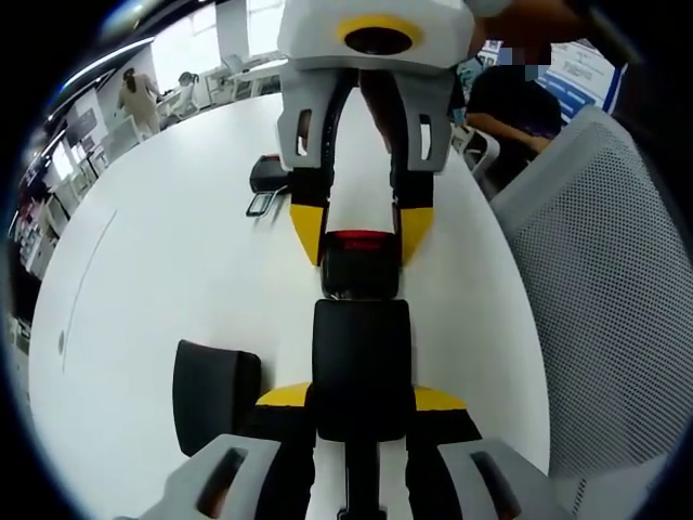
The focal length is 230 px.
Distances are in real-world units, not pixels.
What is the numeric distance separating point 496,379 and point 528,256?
13.4cm

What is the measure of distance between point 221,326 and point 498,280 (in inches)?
9.16

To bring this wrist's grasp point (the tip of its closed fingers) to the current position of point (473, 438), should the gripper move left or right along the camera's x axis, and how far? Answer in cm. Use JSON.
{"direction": "right", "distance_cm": 3.6}

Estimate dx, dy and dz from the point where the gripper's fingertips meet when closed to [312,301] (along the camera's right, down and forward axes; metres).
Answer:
(-0.035, -0.041, 0.047)

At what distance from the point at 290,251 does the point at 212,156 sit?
0.26 metres

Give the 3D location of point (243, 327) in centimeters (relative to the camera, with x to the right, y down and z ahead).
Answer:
(-8.2, 3.7, 15.0)

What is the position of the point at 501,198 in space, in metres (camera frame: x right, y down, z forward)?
(0.170, -0.092, 0.218)

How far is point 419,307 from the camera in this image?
163mm

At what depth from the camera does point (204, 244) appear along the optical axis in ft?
0.61

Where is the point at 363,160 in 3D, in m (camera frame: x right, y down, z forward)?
(0.008, -0.141, 0.253)

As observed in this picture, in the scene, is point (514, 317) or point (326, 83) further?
point (514, 317)

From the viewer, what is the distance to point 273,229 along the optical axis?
19.5 centimetres

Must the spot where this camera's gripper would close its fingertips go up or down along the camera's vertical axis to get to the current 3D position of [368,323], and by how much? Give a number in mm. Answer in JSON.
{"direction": "up", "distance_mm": 35}

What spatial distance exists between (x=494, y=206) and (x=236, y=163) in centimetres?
33.7

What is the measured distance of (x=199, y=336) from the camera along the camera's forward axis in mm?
144

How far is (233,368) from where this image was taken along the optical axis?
108 millimetres

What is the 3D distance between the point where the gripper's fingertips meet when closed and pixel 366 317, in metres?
0.04

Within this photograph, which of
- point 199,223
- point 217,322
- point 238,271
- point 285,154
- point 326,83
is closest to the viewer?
point 326,83

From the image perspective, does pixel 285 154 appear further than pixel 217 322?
No

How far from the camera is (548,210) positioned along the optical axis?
16.6 centimetres

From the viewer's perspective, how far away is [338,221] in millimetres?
201

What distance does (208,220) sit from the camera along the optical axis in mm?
202

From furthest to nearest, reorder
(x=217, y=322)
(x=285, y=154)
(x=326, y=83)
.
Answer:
(x=217, y=322)
(x=285, y=154)
(x=326, y=83)

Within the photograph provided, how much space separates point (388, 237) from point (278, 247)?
0.302 feet

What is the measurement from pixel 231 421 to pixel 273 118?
45.6 centimetres

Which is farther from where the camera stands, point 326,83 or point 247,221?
point 247,221

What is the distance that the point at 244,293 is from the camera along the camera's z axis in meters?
0.16
